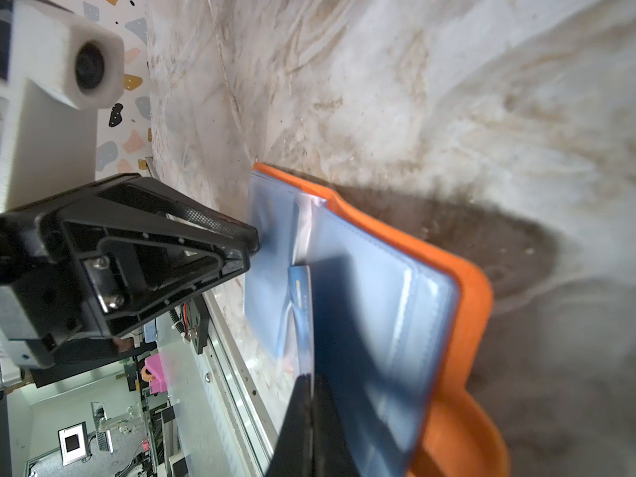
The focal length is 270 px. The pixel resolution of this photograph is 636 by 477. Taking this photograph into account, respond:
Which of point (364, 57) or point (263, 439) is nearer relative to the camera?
point (364, 57)

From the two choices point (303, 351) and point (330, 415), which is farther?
point (303, 351)

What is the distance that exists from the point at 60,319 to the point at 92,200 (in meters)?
0.053

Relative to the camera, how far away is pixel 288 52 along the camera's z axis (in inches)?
5.05

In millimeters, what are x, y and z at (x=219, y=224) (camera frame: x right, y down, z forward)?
(-55, -7, 149)

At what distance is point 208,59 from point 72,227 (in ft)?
0.540

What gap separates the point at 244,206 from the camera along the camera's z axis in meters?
0.189

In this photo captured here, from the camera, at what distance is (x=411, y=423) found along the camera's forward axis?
7.2 centimetres

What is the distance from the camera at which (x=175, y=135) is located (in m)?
0.328

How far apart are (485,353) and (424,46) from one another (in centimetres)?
8.3

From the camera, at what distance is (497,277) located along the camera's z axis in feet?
0.231

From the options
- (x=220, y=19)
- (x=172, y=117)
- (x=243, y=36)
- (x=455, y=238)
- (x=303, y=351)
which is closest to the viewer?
(x=455, y=238)

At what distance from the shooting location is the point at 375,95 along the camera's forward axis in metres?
0.093

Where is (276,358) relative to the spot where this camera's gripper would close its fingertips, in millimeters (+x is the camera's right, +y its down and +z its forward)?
(-21, 14, 58)

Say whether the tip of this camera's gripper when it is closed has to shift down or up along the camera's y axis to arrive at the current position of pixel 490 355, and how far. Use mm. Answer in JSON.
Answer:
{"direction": "up", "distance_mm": 20}

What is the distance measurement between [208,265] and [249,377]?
134 mm

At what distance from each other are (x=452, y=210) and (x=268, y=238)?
0.323ft

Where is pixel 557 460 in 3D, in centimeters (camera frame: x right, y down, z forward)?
(5.7, 4.9, 6.5)

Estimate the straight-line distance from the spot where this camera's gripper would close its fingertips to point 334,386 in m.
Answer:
0.010

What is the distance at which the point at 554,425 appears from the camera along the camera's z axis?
6.5 centimetres

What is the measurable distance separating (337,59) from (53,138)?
13.4 centimetres

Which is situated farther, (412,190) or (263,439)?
(263,439)

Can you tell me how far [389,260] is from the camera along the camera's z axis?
76mm

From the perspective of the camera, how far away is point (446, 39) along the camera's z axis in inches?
2.88

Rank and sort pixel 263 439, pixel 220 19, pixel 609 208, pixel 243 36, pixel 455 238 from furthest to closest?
pixel 263 439 > pixel 220 19 > pixel 243 36 > pixel 455 238 > pixel 609 208

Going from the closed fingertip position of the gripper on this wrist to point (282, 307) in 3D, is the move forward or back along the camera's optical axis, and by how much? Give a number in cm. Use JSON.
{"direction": "forward", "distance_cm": 4.8}

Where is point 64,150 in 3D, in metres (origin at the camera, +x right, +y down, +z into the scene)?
(-0.127, -0.041, 0.130)
